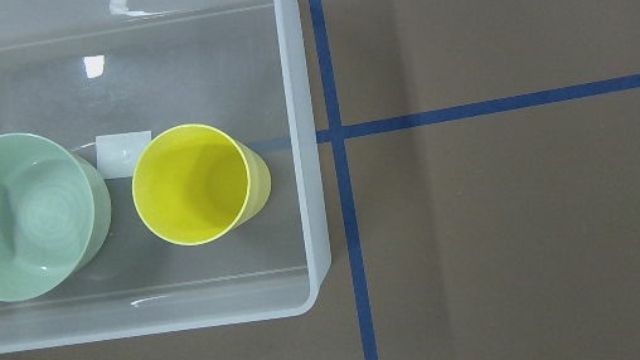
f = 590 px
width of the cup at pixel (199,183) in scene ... 0.080 m
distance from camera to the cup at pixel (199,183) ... 0.439 m
